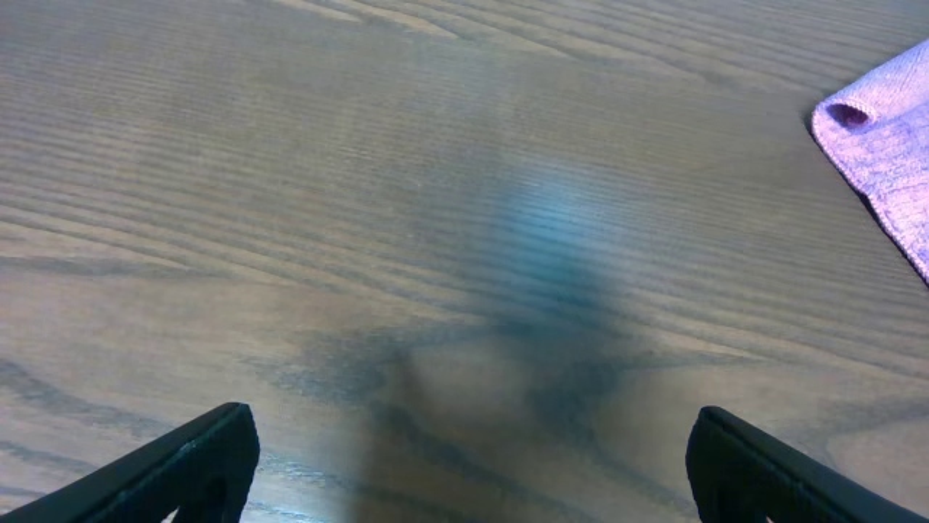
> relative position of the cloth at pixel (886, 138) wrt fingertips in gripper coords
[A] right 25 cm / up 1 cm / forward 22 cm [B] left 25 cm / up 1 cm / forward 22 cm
A
